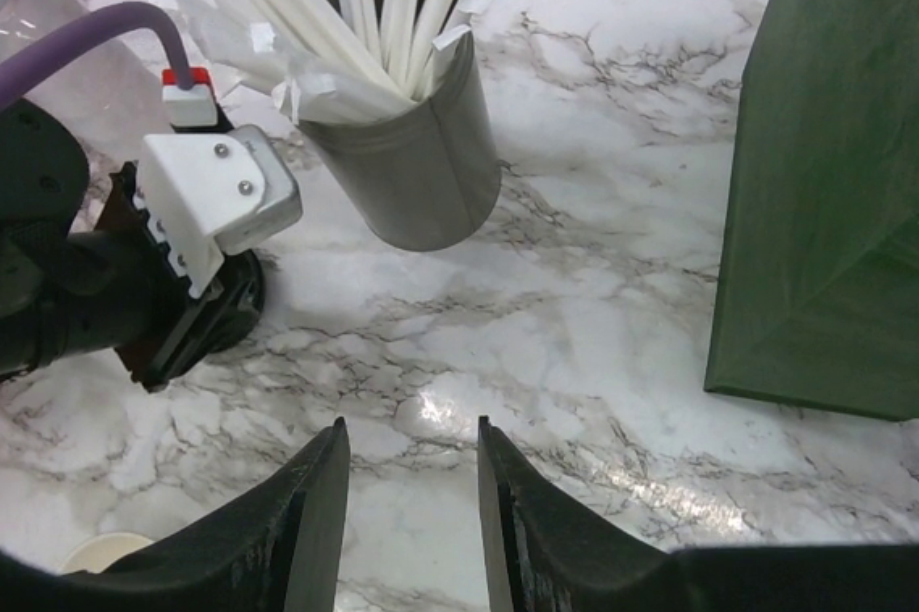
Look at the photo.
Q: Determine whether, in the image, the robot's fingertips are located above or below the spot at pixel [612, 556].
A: above
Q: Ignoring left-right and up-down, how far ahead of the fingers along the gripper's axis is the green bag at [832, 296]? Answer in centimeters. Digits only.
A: 6.5
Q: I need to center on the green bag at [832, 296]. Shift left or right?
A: right
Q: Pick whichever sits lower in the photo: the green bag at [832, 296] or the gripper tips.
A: the gripper tips
